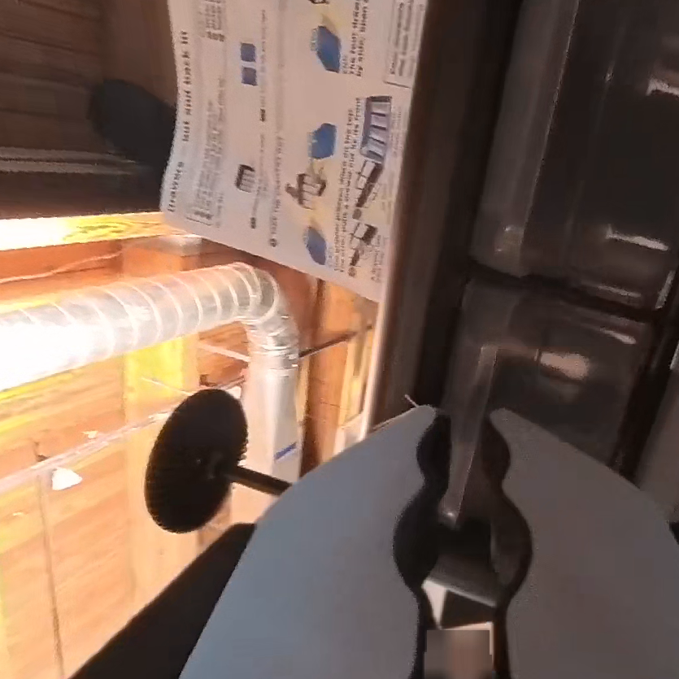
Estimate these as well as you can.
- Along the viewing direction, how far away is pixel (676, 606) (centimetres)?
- 6.9 centimetres
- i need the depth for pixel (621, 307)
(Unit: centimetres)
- 12.6 centimetres
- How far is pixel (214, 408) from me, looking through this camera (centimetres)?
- 184.4 centimetres
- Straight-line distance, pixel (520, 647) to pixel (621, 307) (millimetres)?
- 80 millimetres
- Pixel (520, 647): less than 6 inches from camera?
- yep
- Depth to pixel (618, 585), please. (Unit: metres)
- 0.074 metres
